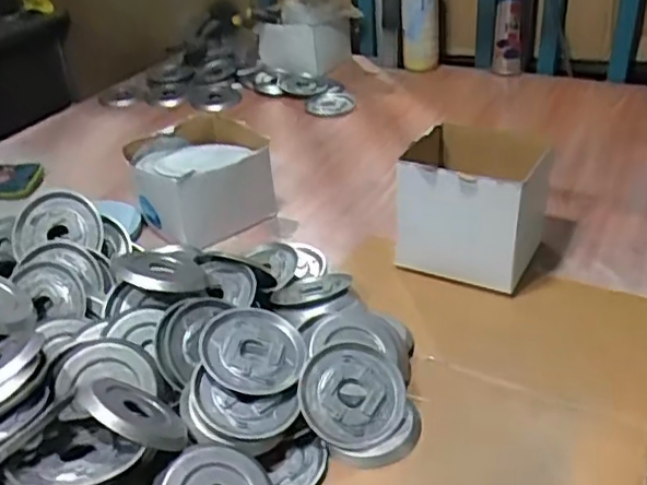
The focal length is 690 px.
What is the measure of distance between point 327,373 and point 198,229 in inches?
12.87

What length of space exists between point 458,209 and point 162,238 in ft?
1.322

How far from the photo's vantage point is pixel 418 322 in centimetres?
65.4

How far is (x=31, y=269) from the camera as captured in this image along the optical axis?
2.114 feet

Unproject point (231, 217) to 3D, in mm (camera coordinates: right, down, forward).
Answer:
(-115, -31, 861)

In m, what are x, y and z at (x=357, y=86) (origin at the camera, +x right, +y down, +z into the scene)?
(0.075, -0.338, 1.494)

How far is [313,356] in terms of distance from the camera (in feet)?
1.861

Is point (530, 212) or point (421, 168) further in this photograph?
point (530, 212)

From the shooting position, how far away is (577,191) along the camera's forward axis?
883 millimetres

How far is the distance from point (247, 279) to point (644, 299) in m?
0.400

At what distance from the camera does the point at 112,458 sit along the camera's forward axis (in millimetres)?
458

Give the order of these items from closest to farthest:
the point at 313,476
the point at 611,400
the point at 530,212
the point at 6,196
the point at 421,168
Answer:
the point at 313,476 → the point at 611,400 → the point at 421,168 → the point at 530,212 → the point at 6,196

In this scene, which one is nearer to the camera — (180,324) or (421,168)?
(180,324)

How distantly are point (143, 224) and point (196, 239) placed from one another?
124mm

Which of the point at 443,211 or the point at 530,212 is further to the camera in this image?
the point at 530,212

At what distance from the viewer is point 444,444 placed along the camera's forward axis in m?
0.529

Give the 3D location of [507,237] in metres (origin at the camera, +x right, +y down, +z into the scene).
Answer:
(0.185, -0.005, 0.685)

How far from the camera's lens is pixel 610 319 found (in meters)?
0.670

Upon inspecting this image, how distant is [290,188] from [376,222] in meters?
0.168

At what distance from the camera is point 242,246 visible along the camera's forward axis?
2.804 feet

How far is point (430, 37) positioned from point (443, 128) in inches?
29.24

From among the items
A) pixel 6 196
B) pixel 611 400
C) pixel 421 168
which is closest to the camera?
pixel 611 400

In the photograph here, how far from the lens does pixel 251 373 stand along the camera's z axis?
1.811 ft
